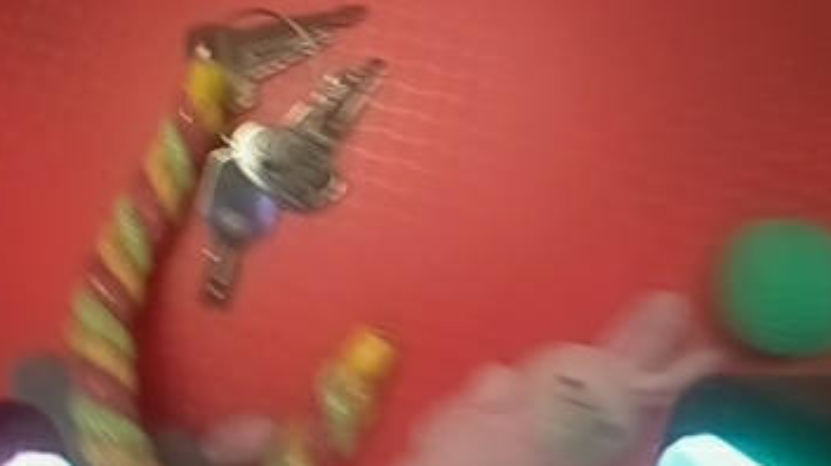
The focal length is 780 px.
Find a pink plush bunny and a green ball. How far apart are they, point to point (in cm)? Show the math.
Pink plush bunny: pixel (512, 455), depth ≈ 21.9 cm
Green ball: pixel (794, 281), depth ≈ 21.9 cm
Gap across the image ≈ 9.6 cm
Depth gap = 21.9 − 21.9 = 0.0 cm
Distance = √(gap across the image² + depth gap²) = √(9.6² + 0.0²) = 9.6 cm
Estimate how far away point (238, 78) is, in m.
0.26
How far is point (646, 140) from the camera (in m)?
0.25
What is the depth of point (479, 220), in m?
0.25
